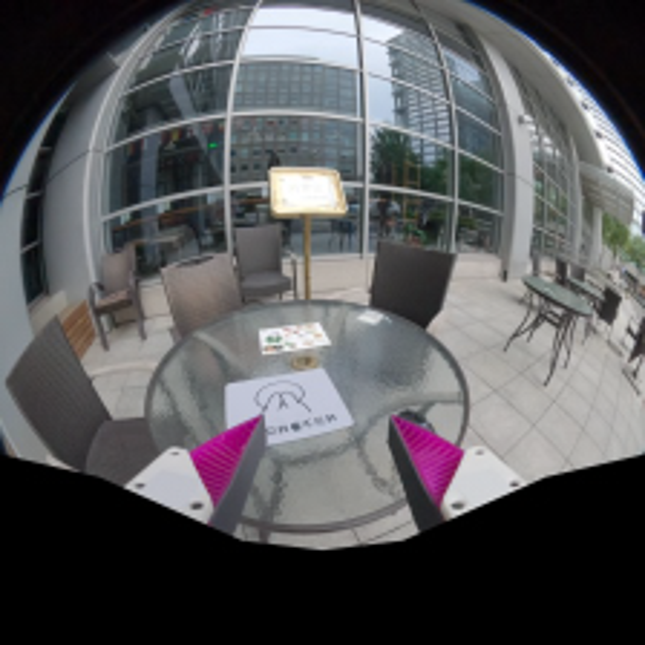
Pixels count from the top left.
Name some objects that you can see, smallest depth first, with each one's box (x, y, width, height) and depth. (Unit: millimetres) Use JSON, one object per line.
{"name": "outdoor metal table", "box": [147, 299, 322, 242], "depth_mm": 386}
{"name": "small white card", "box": [225, 369, 129, 77], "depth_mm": 556}
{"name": "colorful printed card", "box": [259, 322, 72, 32], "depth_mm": 823}
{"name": "small white card", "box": [357, 311, 29, 14], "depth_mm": 951}
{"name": "gold sign stand", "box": [268, 167, 80, 202], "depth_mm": 1275}
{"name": "brown wicker chair", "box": [161, 253, 81, 87], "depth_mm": 1463}
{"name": "brown wicker chair", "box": [371, 242, 84, 86], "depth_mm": 1466}
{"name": "brown wicker chair", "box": [89, 245, 58, 106], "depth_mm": 2228}
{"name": "brown wicker chair", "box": [236, 225, 61, 74], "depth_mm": 2665}

